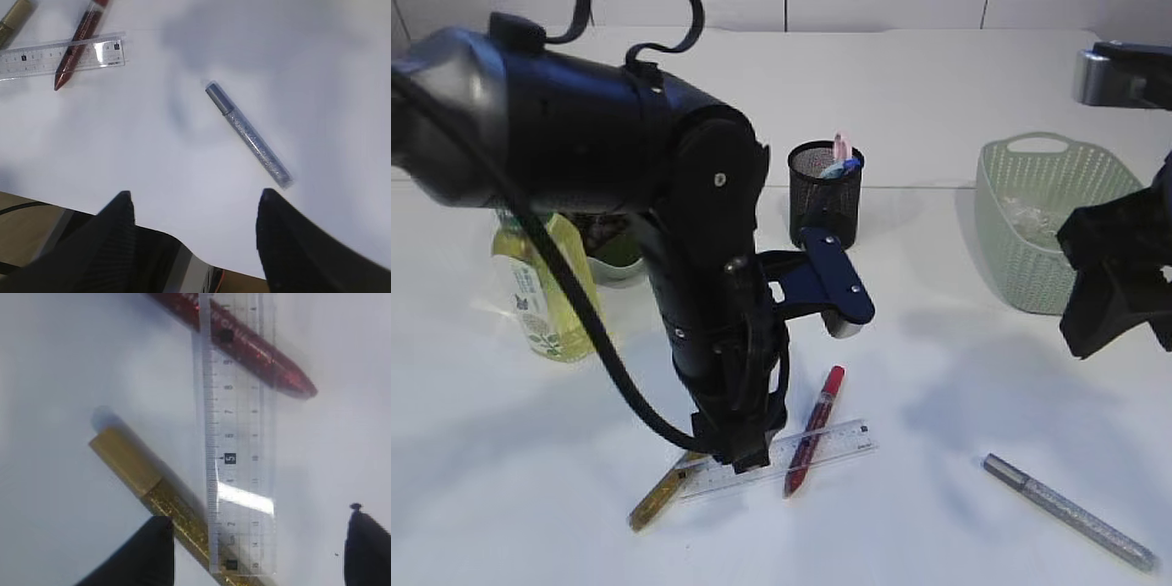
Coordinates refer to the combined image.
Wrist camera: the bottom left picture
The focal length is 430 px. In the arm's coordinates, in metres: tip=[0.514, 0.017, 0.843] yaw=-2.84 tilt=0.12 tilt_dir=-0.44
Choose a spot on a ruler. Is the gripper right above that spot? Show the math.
Ruler: at (238, 401)
Going straight down, the gripper lands at: (272, 454)
Gap right in the image ≈ -0.015 m
Gap up in the image ≈ 0.023 m
Image right, in the arm's axes = (cos(yaw), sin(yaw)) = (cos(-2.84), sin(-2.84)) = (-0.955, -0.297)
Image up, in the arm's axes = (-sin(yaw), cos(yaw)) = (0.297, -0.955)
Move = gap right · image right + gap up · image up = -0.015 · (-0.955, -0.297) + 0.023 · (0.297, -0.955) = (0.021, -0.018) m
Target = tip + move = (0.514, 0.017) + (0.021, -0.018) = (0.535, -0.001) m
Length of the move = √(0.021² + (-0.018)²) = 0.028 m
Lined up (within 0.02 m)? 0.028 ≥ 0.02, so no
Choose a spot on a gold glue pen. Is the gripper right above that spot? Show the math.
Gold glue pen: at (189, 525)
Going straight down, the gripper lands at: (272, 454)
Gap right in the image ≈ -0.036 m
Gap up in the image ≈ -0.031 m
Image right, in the arm's axes = (cos(yaw), sin(yaw)) = (cos(-2.84), sin(-2.84)) = (-0.955, -0.297)
Image up, in the arm's axes = (-sin(yaw), cos(yaw)) = (0.297, -0.955)
Move = gap right · image right + gap up · image up = -0.036 · (-0.955, -0.297) + (-0.031) · (0.297, -0.955) = (0.025, 0.040) m
Target = tip + move = (0.514, 0.017) + (0.025, 0.040) = (0.539, 0.057) m
Length of the move = √(0.025² + 0.040²) = 0.047 m
Lined up (within 0.02 m)? 0.047 ≥ 0.02, so no
